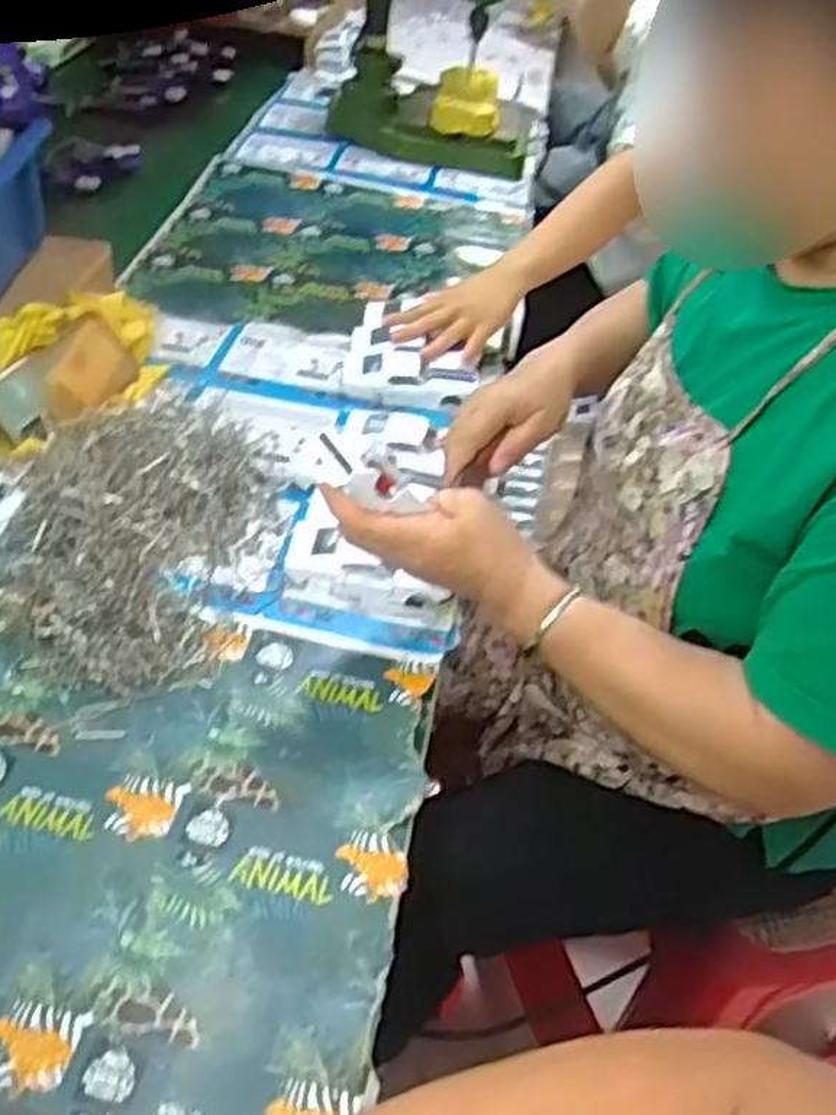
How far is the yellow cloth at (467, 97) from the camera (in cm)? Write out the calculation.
Opposite edges: (464, 66), (464, 136)
Actual span ~ 10.3 cm
Span in pixels = 136 - 66 = 70 px
Focal length ~ 910 px
Distance from the camera = focal length * actual span / span in pixels = 910 * 10.3 / 70 = 133.9 cm
